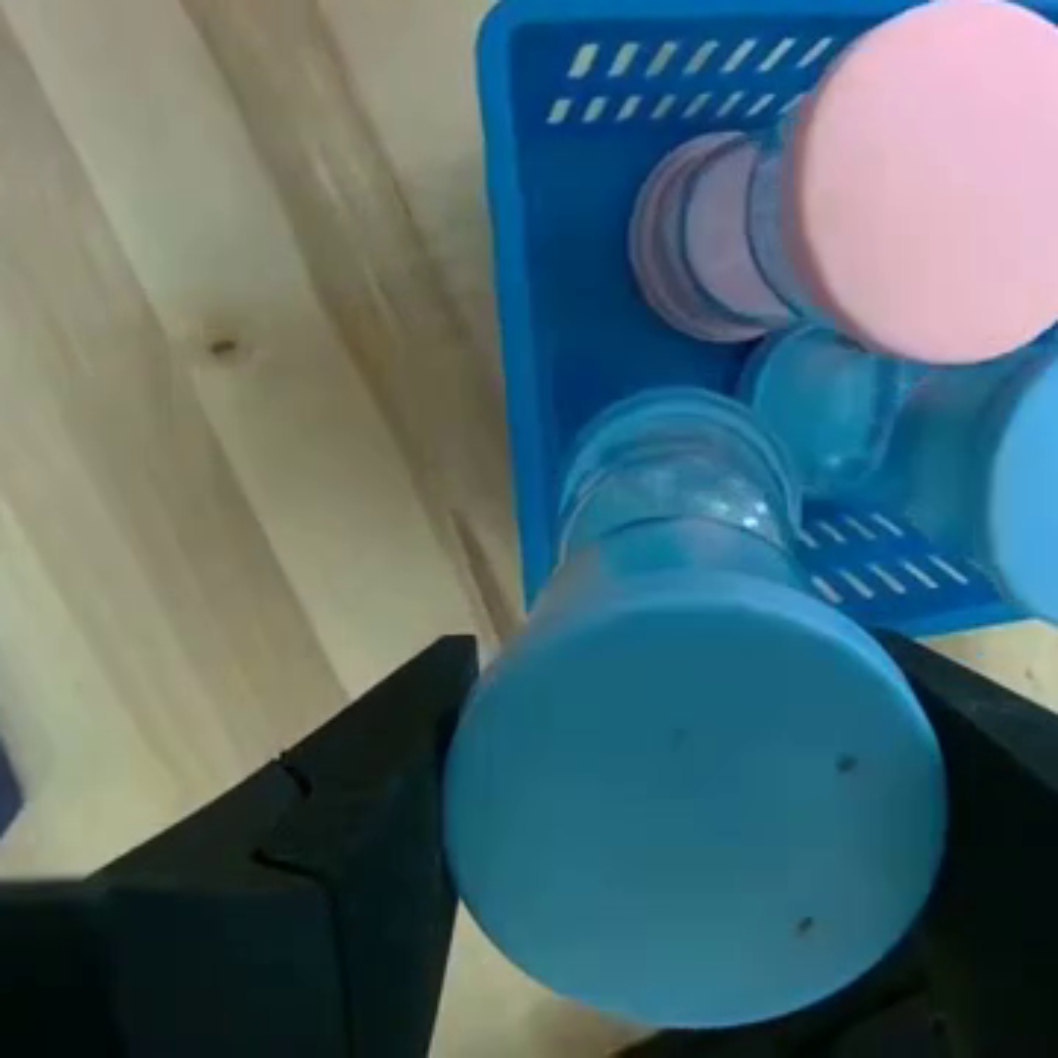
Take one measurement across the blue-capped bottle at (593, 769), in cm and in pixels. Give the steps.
Actual span ~ 4.0 cm
Opposite edges: (448, 849), (858, 626)
Span in the image = sqrt((858 - 448)**2 + (849 - 626)**2) = 467 px
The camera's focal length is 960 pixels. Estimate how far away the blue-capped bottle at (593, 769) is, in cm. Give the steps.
Distance = focal length * actual span / span in the image = 960 * 4.0 / 467 = 8.2 cm
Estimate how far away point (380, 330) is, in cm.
20.5
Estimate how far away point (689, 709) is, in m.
0.081
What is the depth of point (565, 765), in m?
0.082
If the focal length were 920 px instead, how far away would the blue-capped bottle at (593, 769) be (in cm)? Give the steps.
Distance = focal length * actual span / span in the image = 920 * 4.0 / 467 = 7.9 cm
